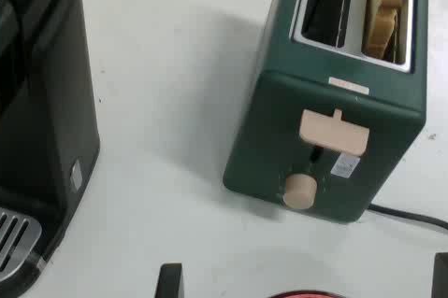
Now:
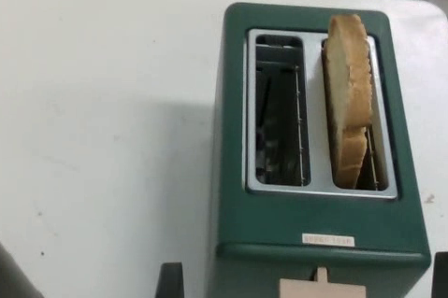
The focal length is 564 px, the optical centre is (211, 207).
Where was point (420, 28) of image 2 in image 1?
out of view
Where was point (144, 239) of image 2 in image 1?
[185, 110]
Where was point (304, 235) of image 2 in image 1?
[330, 78]
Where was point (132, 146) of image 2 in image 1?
[188, 39]
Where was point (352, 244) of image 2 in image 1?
[366, 92]
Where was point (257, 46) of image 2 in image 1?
out of view
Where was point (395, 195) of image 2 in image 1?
[408, 68]
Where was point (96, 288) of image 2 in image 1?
[139, 135]
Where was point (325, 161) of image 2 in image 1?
[357, 36]
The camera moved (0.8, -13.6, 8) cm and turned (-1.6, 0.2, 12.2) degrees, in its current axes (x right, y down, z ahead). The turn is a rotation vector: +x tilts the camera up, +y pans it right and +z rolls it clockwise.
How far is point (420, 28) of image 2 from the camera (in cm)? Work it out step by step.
Same point in image 1: out of view, so can't triangulate
Depth by eye ≈ 67.0 cm
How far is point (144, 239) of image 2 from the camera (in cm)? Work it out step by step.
Same point in image 1: (185, 110)
Lens distortion: small
Corrected for the turn = (185, 110) rotated by (1.6, -0.2, -12.2) degrees = (161, 102)
Parallax in y = 102 − 239 = -137 px
Pixels from centre = 102 − 207 = -105 px
Depth = (focal length × move down − pixels from centre × move ahead) ÷ parallax = (564 × (-13.6) − (-105) × 8) ÷ (-137) = (-7670.4 − (-840)) ÷ (-137) = -6830.4 ÷ (-137) = 49.9 cm
